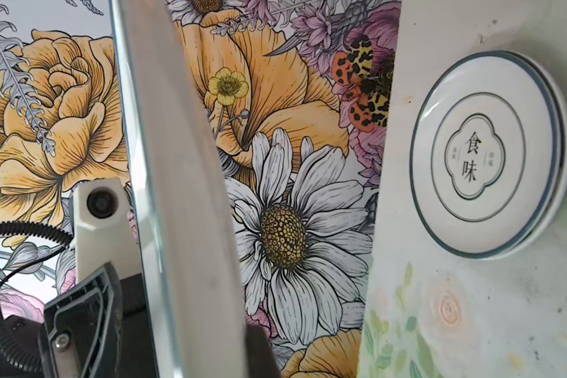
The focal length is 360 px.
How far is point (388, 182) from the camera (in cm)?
53.6
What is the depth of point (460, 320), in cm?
36.5
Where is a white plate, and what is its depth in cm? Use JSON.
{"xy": [490, 135], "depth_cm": 33.8}
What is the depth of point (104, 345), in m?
0.162
